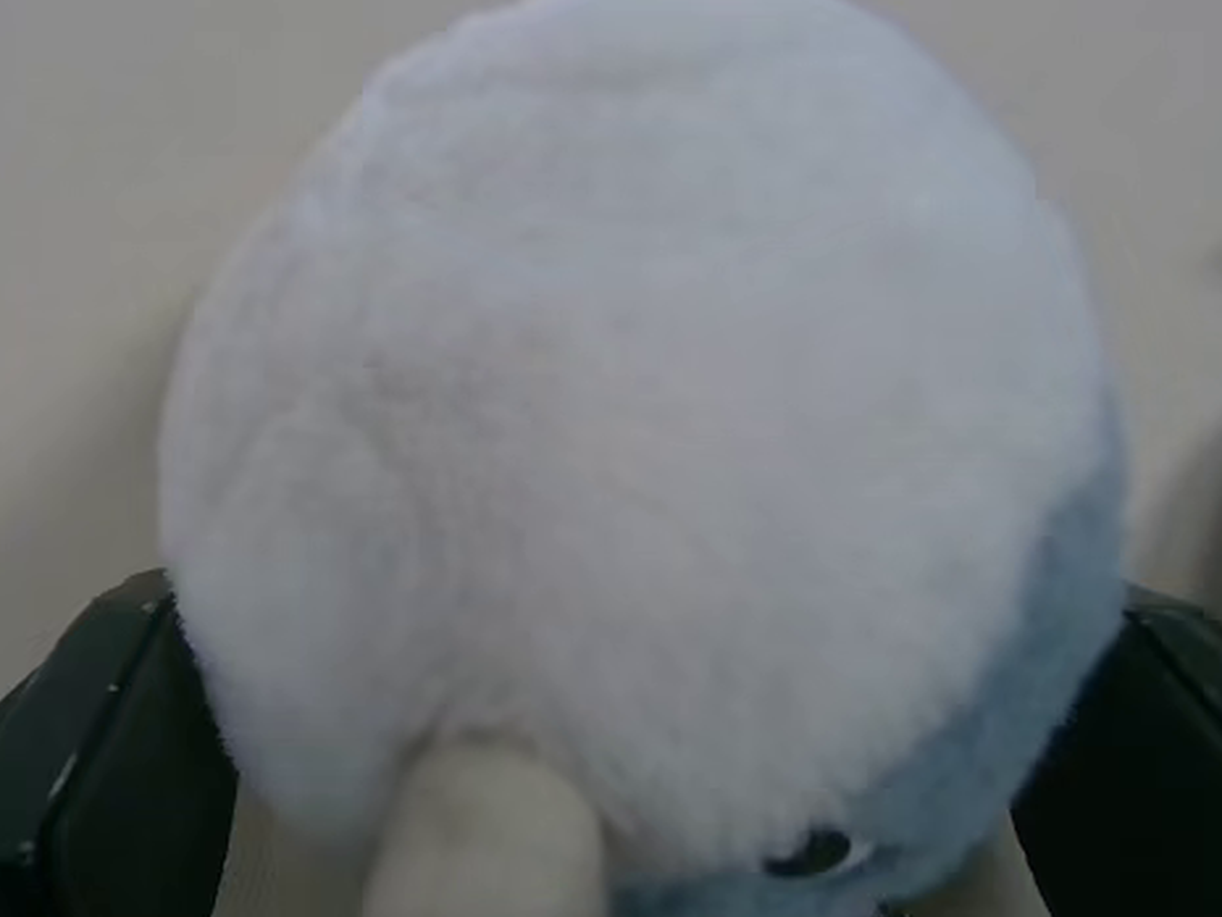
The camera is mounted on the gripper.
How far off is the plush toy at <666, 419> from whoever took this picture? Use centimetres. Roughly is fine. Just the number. 6
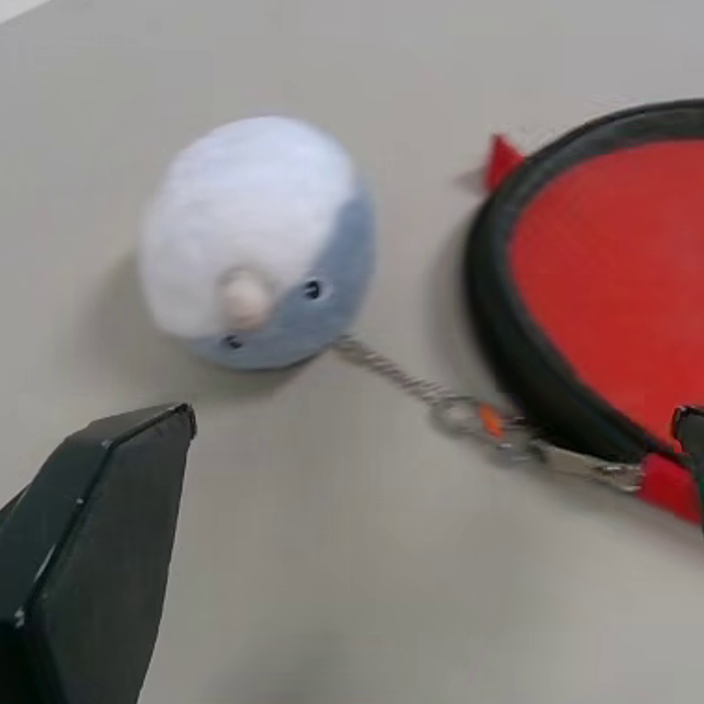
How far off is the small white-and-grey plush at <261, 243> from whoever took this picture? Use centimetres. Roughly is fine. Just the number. 20
